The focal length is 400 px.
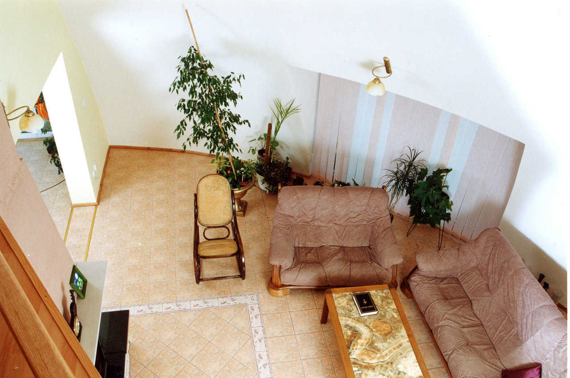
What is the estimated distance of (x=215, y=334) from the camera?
4621mm

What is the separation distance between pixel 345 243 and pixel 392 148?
1718 millimetres

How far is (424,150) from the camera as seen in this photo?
568cm

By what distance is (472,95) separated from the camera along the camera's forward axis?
144 inches

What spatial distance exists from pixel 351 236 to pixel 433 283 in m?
1.13

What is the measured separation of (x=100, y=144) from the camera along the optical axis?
6.99 metres

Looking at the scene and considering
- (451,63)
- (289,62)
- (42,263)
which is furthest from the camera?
(289,62)

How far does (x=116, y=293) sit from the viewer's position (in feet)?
16.5

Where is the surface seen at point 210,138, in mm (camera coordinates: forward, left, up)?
(5855, 1090, 743)

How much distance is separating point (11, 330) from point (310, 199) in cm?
448

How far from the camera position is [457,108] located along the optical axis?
13.1 feet

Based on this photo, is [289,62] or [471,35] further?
[289,62]

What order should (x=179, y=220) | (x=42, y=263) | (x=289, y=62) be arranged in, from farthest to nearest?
(x=179, y=220) → (x=289, y=62) → (x=42, y=263)

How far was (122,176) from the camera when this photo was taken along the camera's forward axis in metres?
7.00

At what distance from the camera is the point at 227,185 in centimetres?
544

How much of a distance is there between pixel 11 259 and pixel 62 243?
1.93 metres

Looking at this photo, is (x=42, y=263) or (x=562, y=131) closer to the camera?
(x=42, y=263)

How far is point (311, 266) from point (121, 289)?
2.44 meters

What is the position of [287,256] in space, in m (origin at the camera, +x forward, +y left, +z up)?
(4.75, -0.03, -0.80)

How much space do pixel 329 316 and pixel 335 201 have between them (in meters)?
1.42

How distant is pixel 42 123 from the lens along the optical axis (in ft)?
11.8

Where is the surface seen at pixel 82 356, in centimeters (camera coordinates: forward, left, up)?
(100, 51, -42)

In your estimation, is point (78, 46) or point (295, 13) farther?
point (78, 46)
